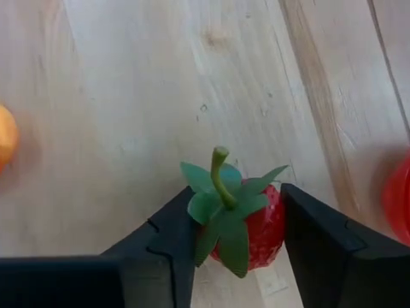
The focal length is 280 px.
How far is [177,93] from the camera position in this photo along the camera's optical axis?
113mm

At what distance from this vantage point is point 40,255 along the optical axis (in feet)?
0.342

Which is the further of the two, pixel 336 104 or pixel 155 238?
pixel 336 104

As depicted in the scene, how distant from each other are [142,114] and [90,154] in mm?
25

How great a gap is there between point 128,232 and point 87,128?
0.140ft

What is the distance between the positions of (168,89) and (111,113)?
2.4 centimetres

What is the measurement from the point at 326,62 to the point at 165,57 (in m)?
0.070

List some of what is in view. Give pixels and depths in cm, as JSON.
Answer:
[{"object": "small red strawberry", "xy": [245, 230], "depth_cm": 8.3}]

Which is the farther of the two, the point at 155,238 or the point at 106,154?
the point at 106,154

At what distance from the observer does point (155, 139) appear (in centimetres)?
11.1

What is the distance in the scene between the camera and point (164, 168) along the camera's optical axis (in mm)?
111

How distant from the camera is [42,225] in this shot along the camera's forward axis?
105 millimetres

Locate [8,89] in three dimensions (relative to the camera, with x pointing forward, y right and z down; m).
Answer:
(0.106, -0.073, -0.024)

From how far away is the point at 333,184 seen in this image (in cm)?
11.8

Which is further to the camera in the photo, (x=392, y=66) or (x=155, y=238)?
(x=392, y=66)

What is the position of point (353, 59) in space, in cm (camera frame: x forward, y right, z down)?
(12.2, 6.8, -4.3)

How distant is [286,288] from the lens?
11.3 cm

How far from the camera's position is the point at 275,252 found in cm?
9.0
